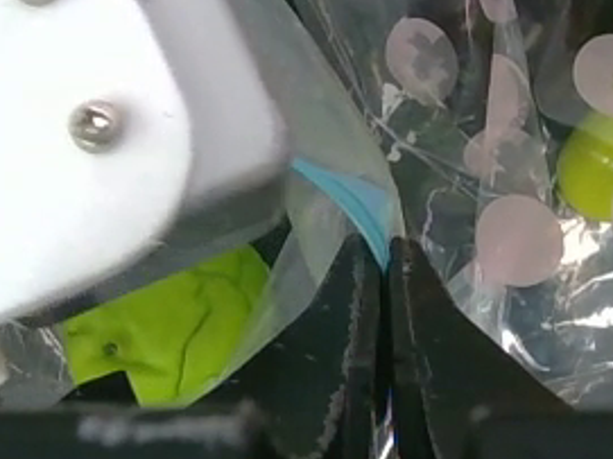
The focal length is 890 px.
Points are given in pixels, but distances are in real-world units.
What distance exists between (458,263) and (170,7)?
21.0cm

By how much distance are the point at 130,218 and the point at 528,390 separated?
0.04 metres

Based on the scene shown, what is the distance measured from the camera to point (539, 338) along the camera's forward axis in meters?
0.28

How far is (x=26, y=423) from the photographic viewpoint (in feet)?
0.12

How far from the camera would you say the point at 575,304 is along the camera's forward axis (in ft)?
0.90

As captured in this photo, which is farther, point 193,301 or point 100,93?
point 193,301

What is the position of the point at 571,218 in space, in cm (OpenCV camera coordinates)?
(7.7, -0.3, 25.3)

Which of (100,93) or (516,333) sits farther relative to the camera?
(516,333)

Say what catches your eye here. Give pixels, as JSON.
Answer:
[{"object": "teal zipper strip", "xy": [360, 215]}, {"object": "zip-top bag", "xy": [311, 258]}]

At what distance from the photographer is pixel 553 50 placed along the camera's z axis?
9.69 inches

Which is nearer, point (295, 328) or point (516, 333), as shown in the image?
point (295, 328)

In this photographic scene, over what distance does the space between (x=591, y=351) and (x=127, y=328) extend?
0.498 ft

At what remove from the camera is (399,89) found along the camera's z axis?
0.892 feet

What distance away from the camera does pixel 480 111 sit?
0.26 m

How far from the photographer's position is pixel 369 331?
4.13 inches

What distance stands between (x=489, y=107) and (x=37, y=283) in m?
0.18

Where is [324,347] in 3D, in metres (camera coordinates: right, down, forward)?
(0.002, 0.013, 0.098)

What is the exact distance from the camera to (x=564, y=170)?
0.26 meters
